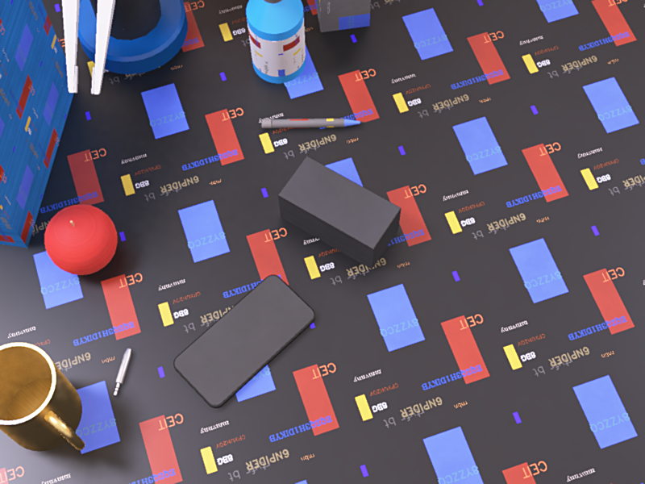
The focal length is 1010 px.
| the plug located at 122,369 observed depth | 109.1 centimeters |
| camera depth of the pen located at 308,123 | 121.5 centimeters |
| measured depth of the spot at pixel 164,14 | 125.4 centimeters |
| distance camera to the spot at pixel 326,178 | 112.9 centimeters |
| the phone located at 243,340 range from camera | 110.2 centimeters |
